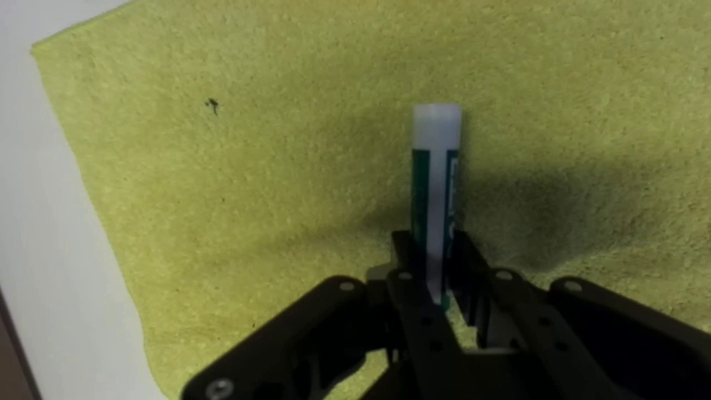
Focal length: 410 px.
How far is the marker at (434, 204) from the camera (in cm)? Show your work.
True size ≈ 1.6 cm
Opposite edges: (411, 204), (453, 205)
Size in pixels = √((453 - 411)² + (205 - 204)²) = 42 px
Depth = focal length · true size / size in pixels = 410 · 1.6 / 42 = 15.6 cm
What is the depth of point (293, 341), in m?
0.096
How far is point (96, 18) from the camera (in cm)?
18.4
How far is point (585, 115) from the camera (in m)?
0.155
